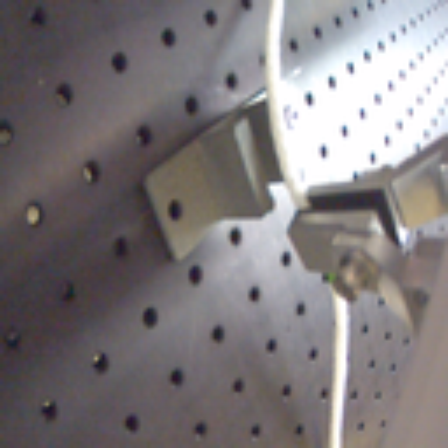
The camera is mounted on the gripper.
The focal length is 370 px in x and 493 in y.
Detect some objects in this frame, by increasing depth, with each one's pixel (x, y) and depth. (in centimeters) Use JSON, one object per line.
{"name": "perforated metal panel", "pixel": [110, 341], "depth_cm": 13.3}
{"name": "white cable", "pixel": [278, 124], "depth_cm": 13.8}
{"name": "metal bracket", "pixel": [222, 176], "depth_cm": 14.6}

